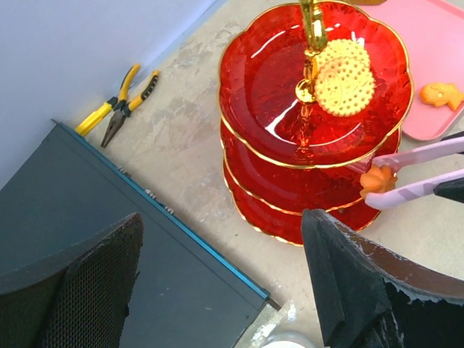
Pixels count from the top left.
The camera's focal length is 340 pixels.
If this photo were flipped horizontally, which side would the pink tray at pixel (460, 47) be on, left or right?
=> left
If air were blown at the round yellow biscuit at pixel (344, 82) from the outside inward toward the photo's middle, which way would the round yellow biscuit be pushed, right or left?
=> left
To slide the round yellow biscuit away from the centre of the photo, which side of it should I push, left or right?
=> left
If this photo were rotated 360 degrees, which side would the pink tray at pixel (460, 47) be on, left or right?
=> right
